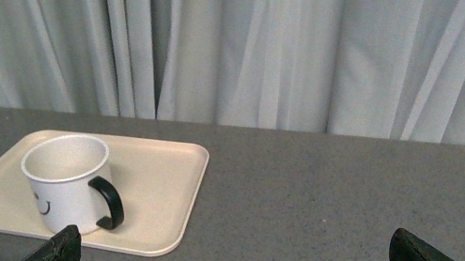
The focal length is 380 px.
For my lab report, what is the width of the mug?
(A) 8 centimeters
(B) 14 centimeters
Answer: A
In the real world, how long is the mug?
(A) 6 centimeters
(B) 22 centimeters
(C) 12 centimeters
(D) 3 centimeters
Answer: C
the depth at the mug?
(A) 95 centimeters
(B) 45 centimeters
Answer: B
